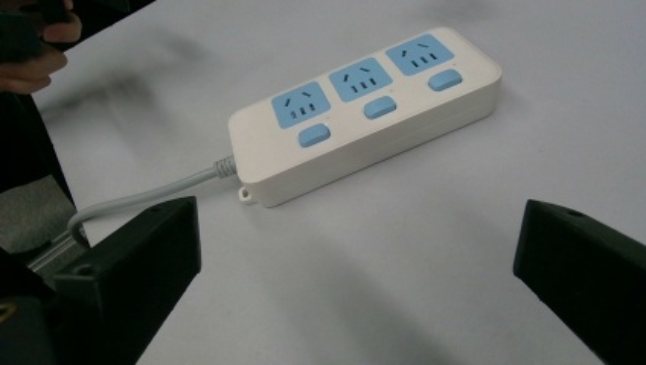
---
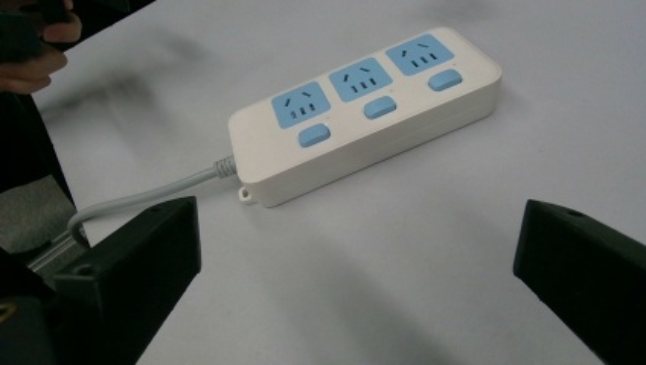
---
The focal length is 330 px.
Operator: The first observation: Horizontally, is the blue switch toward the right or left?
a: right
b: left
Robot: a: right
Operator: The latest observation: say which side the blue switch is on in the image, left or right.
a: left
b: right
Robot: b: right
